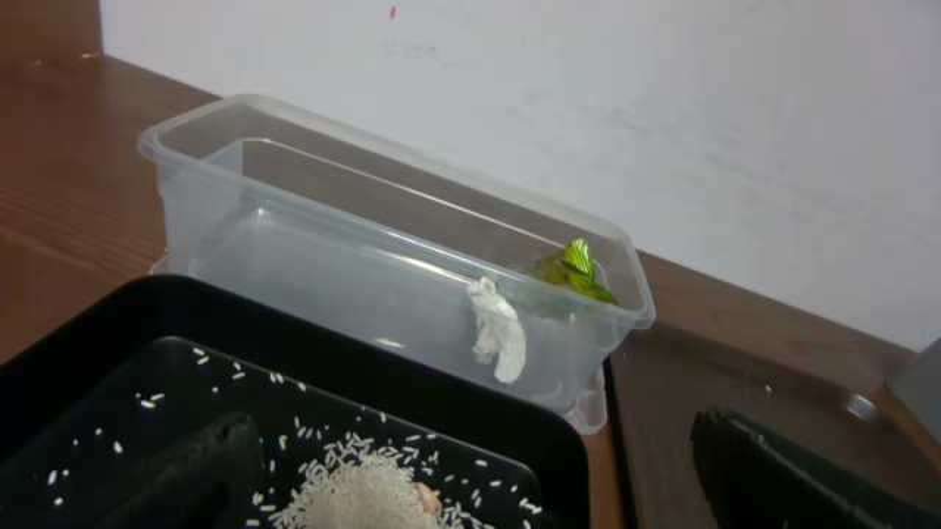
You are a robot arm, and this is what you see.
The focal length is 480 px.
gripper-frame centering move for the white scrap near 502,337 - 17 millimetres right; 98 millimetres down
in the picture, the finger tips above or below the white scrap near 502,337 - below
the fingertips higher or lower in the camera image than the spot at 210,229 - lower
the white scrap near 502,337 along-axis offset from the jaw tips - 177 millimetres
